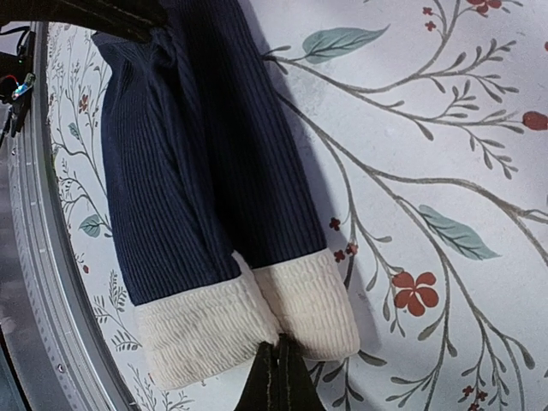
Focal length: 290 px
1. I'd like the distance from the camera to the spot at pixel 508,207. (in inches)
2.7in.
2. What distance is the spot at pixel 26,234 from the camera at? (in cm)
23.7cm.
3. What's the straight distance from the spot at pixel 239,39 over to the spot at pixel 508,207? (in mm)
113mm.
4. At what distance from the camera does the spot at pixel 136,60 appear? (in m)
0.114m.
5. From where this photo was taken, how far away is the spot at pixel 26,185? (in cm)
24.4cm.
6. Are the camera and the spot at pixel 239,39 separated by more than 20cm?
No.
